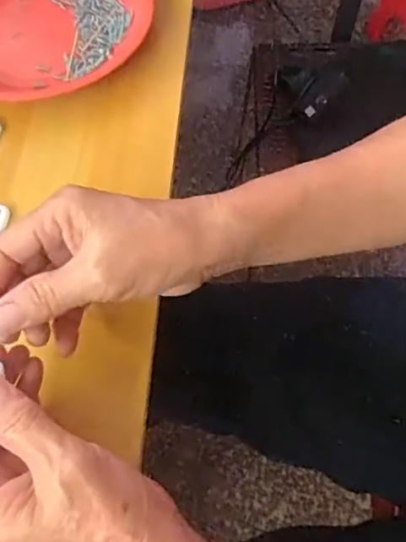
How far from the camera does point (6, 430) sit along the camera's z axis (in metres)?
0.250

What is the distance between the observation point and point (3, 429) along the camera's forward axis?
0.820ft

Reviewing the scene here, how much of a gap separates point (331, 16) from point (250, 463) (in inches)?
39.63

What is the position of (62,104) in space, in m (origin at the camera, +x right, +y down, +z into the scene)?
(-0.115, -0.137, 0.421)

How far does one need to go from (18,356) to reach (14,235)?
2.97 inches

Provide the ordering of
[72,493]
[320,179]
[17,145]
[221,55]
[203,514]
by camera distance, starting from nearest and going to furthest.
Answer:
[72,493]
[320,179]
[17,145]
[203,514]
[221,55]

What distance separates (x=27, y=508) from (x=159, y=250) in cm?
13.0

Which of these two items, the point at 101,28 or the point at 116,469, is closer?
the point at 116,469

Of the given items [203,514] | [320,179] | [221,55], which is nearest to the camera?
[320,179]

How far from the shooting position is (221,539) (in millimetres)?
770

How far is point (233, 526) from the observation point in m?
0.775

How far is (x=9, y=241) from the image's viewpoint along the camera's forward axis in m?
0.276

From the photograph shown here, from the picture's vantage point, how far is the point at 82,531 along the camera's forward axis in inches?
9.32

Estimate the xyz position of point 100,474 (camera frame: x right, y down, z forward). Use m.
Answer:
(-0.046, 0.091, 0.245)

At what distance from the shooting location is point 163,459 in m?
0.804

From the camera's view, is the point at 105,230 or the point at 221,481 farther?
the point at 221,481

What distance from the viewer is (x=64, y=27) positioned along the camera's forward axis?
0.456 m

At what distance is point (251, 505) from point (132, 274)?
2.053 feet

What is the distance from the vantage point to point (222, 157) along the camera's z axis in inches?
40.04

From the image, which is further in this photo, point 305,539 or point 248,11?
point 248,11

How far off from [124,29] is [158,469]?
615 mm

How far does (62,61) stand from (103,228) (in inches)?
9.46

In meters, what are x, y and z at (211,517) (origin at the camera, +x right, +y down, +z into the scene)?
(0.011, 0.348, 0.779)
